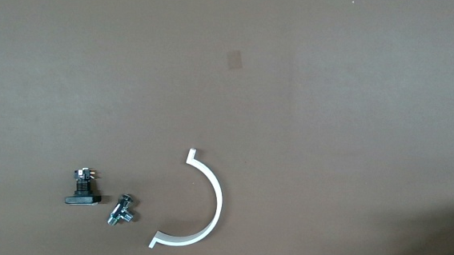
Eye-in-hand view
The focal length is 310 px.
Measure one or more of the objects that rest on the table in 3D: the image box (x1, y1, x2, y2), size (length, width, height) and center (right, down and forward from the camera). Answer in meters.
1. silver metal connector: [107, 194, 134, 225]; [0.049, 0.041, 0.019]; [-0.189, 0.146, 0.544] m

